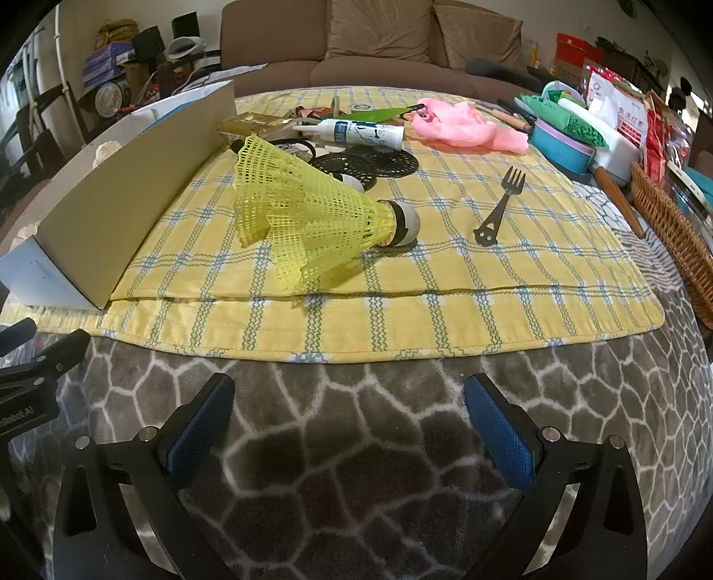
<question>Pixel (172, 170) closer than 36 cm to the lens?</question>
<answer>Yes</answer>
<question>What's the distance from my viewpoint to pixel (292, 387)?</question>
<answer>It's 10.8 cm away.</answer>
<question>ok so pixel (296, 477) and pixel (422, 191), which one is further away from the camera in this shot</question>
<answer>pixel (422, 191)</answer>
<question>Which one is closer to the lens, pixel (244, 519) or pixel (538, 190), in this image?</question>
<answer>pixel (244, 519)</answer>
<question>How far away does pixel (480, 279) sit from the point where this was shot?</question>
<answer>Somewhere near 14.0 cm.</answer>
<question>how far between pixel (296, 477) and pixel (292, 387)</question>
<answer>That's roughly 3.8 cm.</answer>
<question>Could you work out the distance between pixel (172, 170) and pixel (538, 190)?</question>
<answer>About 33.7 cm.</answer>
